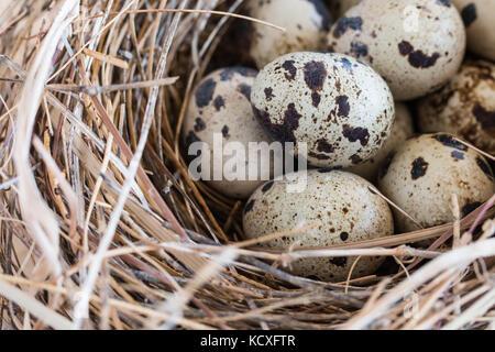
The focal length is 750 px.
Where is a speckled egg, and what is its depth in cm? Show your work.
Location: (323, 211)
Edges: (246, 206), (393, 232)
Size in the image = √((393 - 246)² + (232 - 206)²) = 149 px
True size ≈ 3.2 cm
Depth = focal length · true size / size in the image = 750 · 3.2 / 149 = 16.1 cm
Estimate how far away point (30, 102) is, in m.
0.13
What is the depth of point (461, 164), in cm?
16.4
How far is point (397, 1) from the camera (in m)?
0.17
